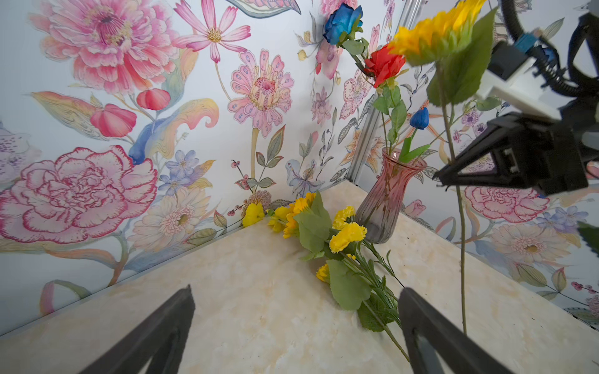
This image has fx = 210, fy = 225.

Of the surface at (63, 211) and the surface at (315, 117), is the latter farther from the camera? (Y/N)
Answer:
Y.
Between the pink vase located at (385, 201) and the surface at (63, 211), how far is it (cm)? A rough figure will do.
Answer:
56
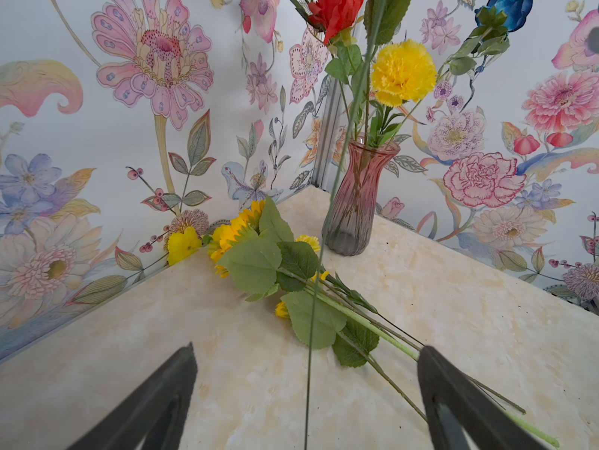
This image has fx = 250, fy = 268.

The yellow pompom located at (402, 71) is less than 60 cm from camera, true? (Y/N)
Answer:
Y.
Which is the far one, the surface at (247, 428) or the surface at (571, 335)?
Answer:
surface at (571, 335)
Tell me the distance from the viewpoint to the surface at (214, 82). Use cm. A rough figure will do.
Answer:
39
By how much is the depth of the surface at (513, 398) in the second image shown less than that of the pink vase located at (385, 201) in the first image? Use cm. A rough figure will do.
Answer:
16
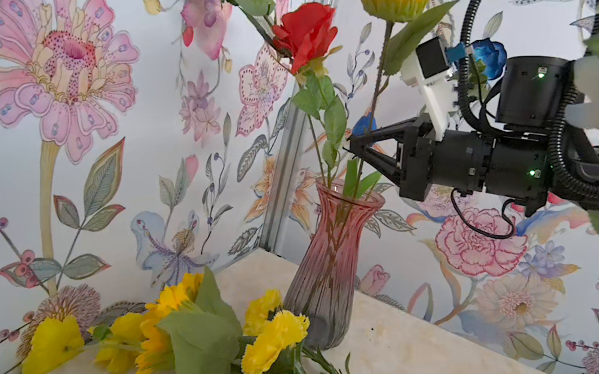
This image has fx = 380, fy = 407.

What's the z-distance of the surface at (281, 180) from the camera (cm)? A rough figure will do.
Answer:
82
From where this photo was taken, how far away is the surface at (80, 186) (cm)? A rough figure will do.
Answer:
40
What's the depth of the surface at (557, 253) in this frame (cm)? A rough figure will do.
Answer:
66
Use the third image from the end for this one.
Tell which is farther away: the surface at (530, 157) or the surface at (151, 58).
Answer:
surface at (151, 58)
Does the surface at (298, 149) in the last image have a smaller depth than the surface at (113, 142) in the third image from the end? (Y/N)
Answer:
N.
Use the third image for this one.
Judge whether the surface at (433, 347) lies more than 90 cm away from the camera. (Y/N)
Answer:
N.
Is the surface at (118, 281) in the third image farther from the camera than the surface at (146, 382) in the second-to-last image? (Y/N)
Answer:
Y.
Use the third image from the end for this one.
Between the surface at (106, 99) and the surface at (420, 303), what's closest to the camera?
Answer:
surface at (420, 303)
